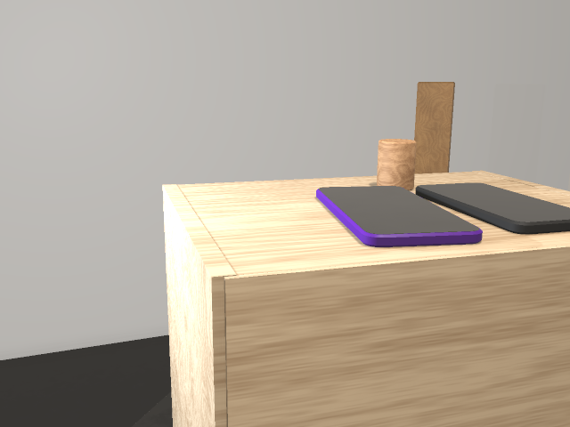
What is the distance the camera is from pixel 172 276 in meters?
0.500

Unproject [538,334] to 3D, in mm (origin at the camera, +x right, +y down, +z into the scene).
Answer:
(158, 75, 355)

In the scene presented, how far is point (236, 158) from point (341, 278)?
108.55 inches

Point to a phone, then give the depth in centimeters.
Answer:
[395,217], 38.4 centimeters

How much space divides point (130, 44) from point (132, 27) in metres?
0.083

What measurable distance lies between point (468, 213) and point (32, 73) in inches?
102.29

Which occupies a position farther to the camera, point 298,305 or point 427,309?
point 427,309

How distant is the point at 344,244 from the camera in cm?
34.9

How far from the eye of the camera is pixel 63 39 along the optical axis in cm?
260.6

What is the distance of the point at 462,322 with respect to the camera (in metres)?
0.336

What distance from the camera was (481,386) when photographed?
0.351m

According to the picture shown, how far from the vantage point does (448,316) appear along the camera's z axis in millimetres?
332

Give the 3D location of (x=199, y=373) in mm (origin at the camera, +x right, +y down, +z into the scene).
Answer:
(-53, 100, 355)

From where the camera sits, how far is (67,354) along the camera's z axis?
9.422ft

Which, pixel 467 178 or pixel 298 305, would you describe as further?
pixel 467 178

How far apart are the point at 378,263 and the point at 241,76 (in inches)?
108.15

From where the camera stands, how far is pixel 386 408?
0.333 metres

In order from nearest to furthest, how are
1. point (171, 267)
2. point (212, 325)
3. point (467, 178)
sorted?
1. point (212, 325)
2. point (171, 267)
3. point (467, 178)
